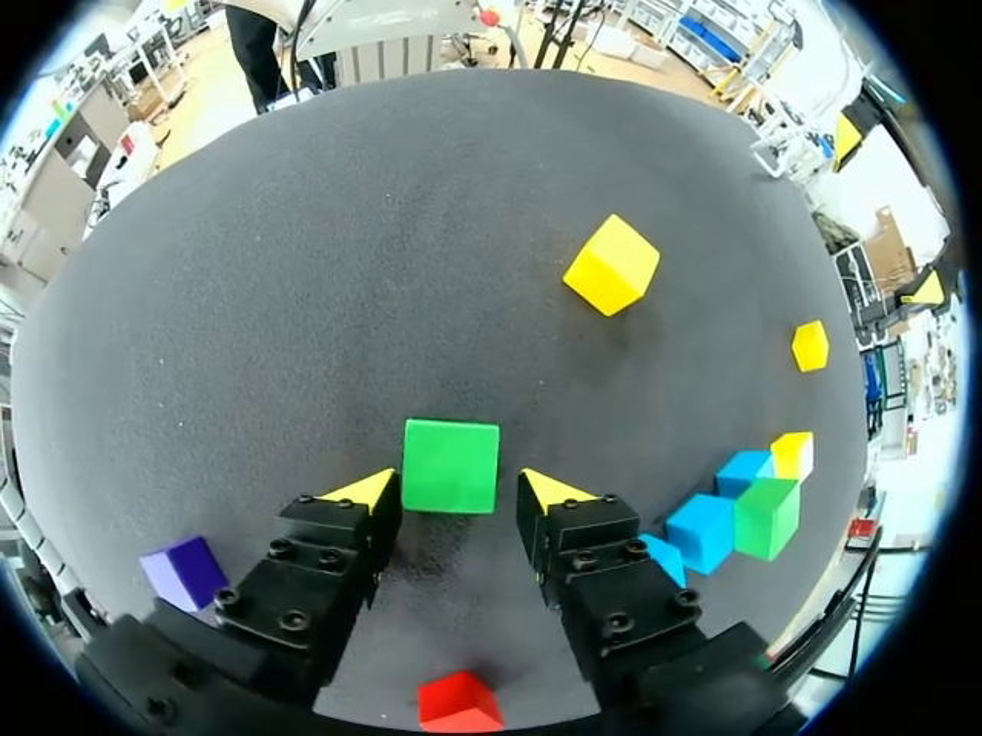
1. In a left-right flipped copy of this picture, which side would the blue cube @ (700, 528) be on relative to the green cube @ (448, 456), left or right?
left
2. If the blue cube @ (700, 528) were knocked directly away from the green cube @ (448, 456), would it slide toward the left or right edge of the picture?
right
